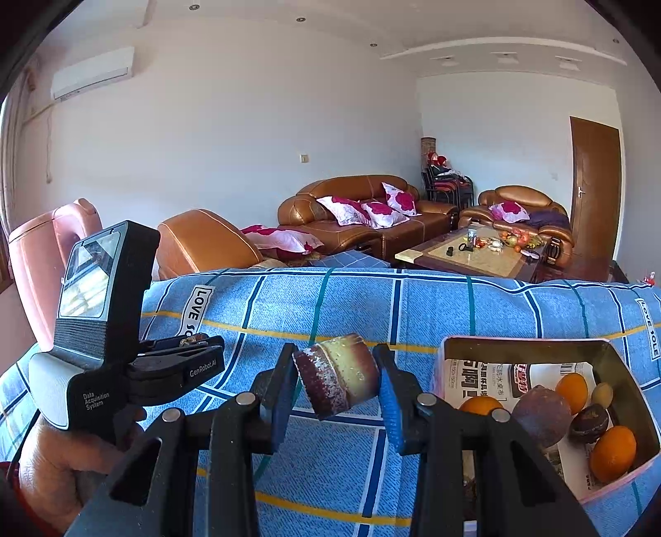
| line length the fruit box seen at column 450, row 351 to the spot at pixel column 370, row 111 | 3.61 m |
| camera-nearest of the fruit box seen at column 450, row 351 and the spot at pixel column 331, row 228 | the fruit box seen at column 450, row 351 |
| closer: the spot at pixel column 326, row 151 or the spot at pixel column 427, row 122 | the spot at pixel column 326, row 151 |
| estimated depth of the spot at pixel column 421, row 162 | 3.79 m |
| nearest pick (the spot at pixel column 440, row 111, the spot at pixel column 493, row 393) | the spot at pixel column 493, row 393 |
